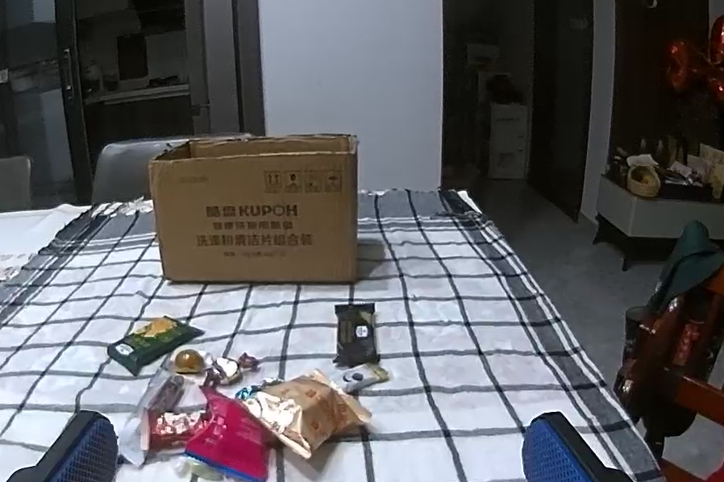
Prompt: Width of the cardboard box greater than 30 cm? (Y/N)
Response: N

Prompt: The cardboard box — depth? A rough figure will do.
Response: 55 cm

